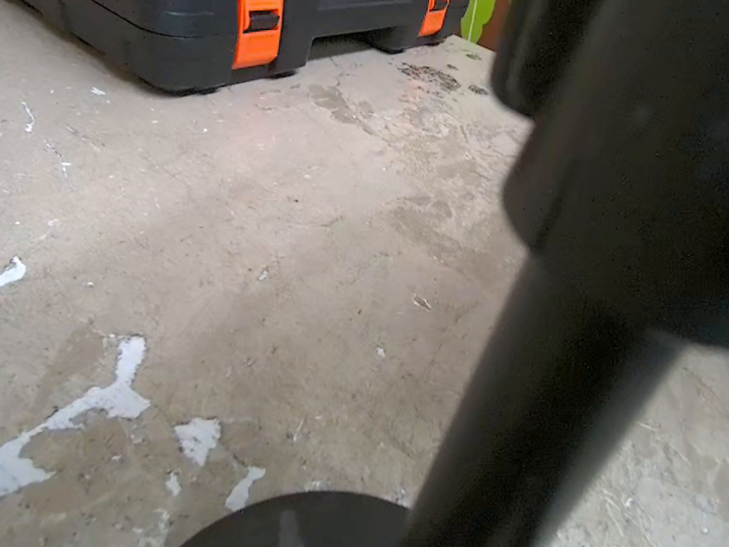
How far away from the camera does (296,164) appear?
0.317 metres

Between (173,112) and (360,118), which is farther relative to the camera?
(360,118)

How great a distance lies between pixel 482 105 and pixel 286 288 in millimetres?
294

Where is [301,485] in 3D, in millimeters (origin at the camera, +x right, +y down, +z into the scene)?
(-19, 60, 173)

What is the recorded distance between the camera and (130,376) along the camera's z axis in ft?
0.620

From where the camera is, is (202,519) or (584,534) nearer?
(202,519)

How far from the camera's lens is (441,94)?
456 mm

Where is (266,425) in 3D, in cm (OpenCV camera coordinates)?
(-3.1, 4.6, 18.6)

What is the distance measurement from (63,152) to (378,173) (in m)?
0.162

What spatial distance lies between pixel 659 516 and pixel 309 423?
12.6 centimetres

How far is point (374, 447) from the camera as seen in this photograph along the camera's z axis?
188mm

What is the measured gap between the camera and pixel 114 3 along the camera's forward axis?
12.43 inches

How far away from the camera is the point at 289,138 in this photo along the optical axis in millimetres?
338

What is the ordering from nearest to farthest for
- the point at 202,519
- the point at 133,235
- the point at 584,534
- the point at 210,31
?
the point at 202,519, the point at 584,534, the point at 133,235, the point at 210,31

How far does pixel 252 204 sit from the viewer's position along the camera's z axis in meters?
0.278

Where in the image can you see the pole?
[537, 386]

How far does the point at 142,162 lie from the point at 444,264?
6.19 inches

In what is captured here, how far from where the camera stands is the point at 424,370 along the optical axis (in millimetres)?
220
